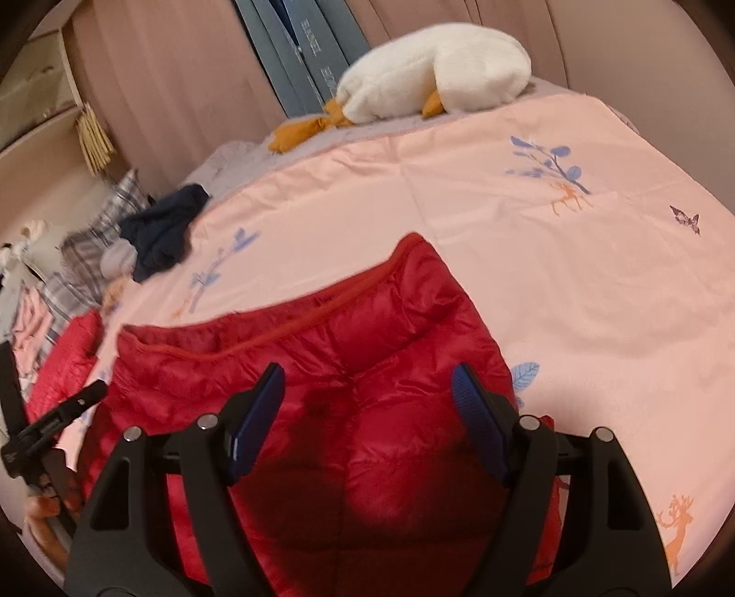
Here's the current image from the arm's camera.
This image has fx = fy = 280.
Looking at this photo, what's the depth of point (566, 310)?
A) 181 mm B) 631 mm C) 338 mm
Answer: A)
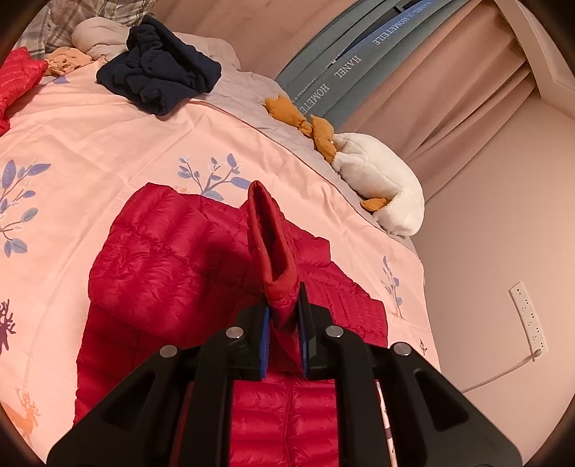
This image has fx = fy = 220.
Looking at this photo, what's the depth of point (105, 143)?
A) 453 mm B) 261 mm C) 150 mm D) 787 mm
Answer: B)
